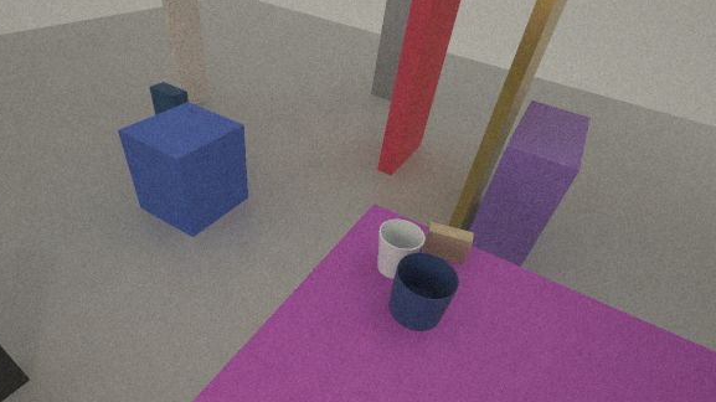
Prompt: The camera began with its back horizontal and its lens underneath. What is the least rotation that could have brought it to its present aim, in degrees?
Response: 54

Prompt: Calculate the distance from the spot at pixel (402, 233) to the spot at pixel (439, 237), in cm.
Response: 8.0

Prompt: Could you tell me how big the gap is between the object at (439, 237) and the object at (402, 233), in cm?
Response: 4.3

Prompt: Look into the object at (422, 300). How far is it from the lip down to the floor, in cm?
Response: 8.7

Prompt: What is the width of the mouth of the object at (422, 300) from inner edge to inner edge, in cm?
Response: 10.3

